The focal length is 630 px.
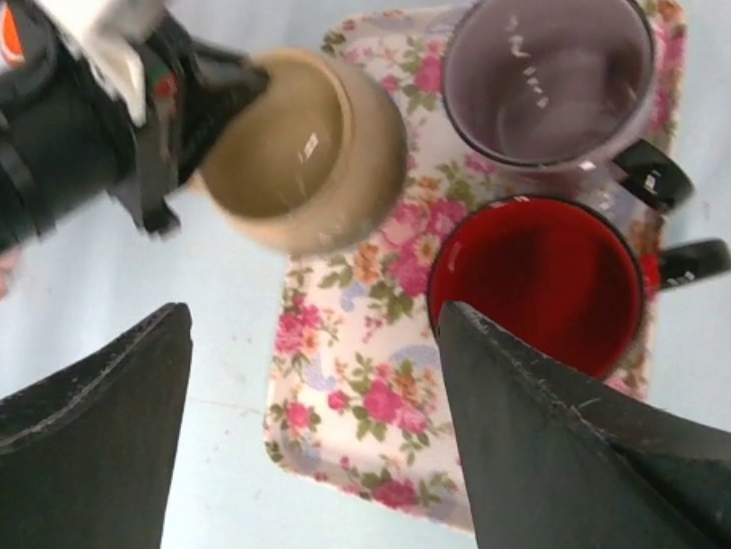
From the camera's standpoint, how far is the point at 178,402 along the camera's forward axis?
0.441 feet

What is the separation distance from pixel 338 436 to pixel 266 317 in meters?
0.093

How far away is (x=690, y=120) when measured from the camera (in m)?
0.326

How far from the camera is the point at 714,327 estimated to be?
316 mm

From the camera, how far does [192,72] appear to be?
0.746 ft

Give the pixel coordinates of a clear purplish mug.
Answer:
[549,66]

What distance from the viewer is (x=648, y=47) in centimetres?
25.7

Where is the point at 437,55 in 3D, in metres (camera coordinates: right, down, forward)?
(0.044, -0.136, 0.387)

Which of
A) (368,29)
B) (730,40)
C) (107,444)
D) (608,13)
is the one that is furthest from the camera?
(368,29)

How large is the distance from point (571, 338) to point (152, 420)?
260mm

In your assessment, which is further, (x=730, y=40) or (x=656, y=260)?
(x=730, y=40)

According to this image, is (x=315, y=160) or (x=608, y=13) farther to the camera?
(x=315, y=160)

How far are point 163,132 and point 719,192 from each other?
26.7 cm

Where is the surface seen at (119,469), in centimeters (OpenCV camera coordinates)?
(-3.9, 3.1, 9.6)

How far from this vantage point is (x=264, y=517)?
1.367ft

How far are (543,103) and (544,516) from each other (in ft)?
0.989

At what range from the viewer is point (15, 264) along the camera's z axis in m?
0.551

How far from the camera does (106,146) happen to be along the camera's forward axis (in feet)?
0.706
